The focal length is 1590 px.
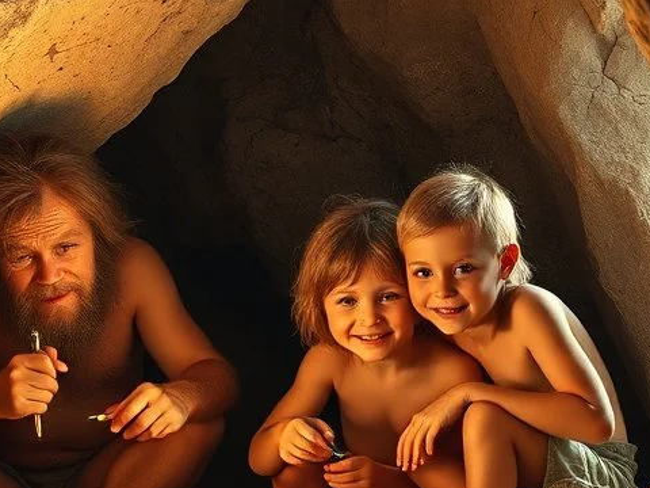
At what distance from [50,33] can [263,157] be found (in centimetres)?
178

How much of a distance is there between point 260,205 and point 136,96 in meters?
1.07

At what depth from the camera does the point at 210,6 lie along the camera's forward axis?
190 inches

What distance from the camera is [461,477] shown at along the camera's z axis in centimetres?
482

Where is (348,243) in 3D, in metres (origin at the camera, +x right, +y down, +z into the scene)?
(0.07, 0.00, 4.93)

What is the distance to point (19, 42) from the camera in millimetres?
4287

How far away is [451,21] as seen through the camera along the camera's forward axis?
5.43 metres

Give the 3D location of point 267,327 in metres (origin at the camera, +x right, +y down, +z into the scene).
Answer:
(-0.25, 0.36, 6.85)

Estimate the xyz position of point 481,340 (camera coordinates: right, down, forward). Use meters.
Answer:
(0.47, 0.29, 4.84)

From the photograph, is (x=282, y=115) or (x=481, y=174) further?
(x=282, y=115)

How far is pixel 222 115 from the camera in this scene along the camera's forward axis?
20.3 ft

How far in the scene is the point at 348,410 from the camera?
5072 mm

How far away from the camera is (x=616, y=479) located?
4871mm

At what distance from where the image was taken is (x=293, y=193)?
610 centimetres

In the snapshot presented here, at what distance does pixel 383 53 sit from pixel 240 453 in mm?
2083

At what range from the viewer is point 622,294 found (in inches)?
199

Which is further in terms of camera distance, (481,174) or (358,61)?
(358,61)

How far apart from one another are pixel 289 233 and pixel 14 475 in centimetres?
154

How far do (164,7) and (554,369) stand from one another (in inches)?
61.4

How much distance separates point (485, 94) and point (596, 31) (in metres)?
0.82

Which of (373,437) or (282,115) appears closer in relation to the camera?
(373,437)
